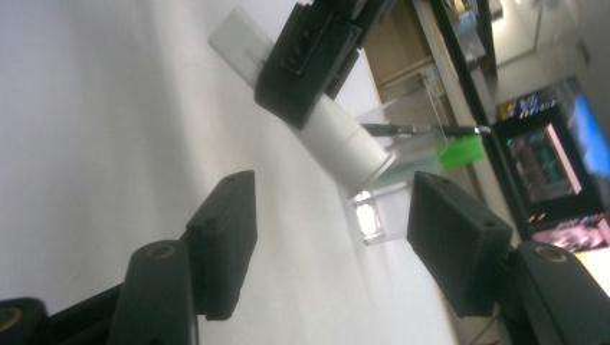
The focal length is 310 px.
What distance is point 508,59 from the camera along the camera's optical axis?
3.49 m

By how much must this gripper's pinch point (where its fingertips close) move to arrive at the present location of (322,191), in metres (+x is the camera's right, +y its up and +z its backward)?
(0.007, -0.010, -0.161)

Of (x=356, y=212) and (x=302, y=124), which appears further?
(x=356, y=212)

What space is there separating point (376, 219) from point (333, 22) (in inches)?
8.94

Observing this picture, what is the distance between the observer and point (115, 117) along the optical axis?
14.2 cm

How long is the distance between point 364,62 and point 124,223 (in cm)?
49.2

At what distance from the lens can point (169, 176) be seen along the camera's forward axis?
15.4cm

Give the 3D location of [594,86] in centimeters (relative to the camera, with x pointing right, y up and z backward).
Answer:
(265.7, 78.4, -284.6)

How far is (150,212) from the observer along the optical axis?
0.460 ft

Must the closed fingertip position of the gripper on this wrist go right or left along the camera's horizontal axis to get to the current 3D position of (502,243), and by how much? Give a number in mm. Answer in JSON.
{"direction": "right", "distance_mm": 35}

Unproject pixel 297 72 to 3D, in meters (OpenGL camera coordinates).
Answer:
(-0.003, 0.037, -0.115)

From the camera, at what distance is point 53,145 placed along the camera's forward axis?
118 mm

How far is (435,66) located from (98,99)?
1678 mm

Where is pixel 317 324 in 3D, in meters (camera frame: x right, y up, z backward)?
(0.008, -0.101, -0.208)

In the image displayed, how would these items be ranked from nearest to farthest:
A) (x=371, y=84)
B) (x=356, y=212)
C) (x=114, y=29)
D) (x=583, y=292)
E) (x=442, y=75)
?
(x=583, y=292) → (x=114, y=29) → (x=356, y=212) → (x=371, y=84) → (x=442, y=75)

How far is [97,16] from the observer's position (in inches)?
5.93

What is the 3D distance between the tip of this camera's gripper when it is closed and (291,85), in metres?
0.04

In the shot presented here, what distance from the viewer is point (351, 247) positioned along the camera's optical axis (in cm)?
28.3

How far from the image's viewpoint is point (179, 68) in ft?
0.60

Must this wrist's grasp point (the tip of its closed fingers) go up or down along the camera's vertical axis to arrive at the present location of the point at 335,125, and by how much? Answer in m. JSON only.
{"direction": "up", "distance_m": 0.025}

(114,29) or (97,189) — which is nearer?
(97,189)

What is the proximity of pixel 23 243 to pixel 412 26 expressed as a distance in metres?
1.96

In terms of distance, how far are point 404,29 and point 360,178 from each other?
1906 mm

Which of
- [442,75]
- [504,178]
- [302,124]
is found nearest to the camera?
[302,124]

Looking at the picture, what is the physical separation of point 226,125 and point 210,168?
0.118 ft

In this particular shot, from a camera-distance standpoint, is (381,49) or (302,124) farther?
(381,49)

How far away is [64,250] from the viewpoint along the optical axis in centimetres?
11.0
